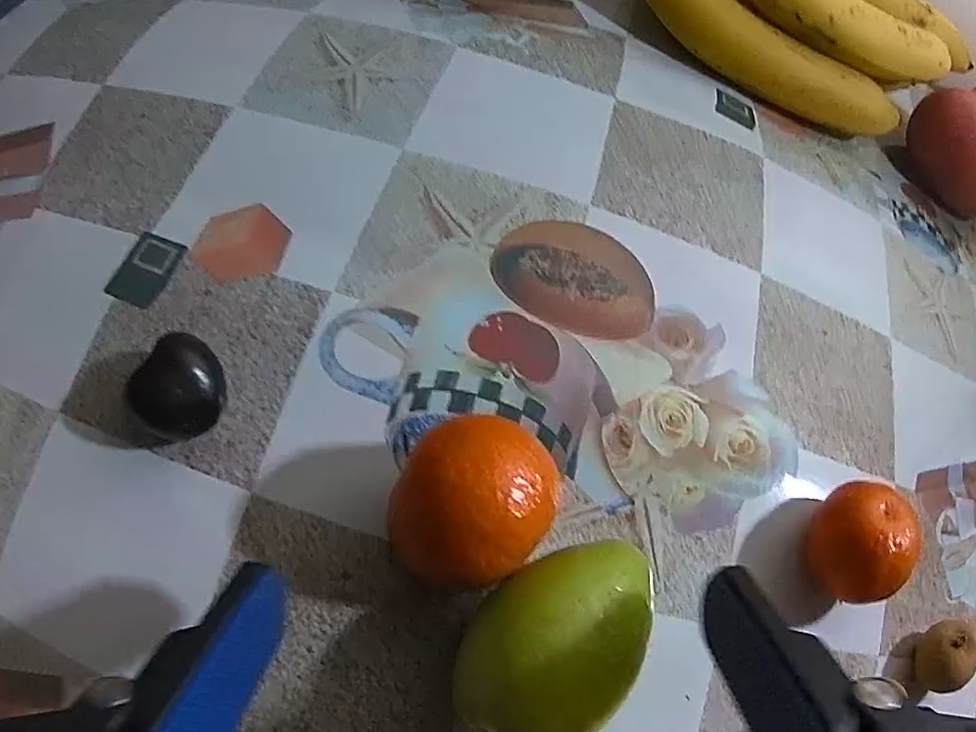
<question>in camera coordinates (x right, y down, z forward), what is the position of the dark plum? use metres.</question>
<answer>(-0.076, -0.004, 0.132)</answer>
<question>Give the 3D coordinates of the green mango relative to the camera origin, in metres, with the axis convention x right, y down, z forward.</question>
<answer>(0.012, 0.048, 0.111)</answer>
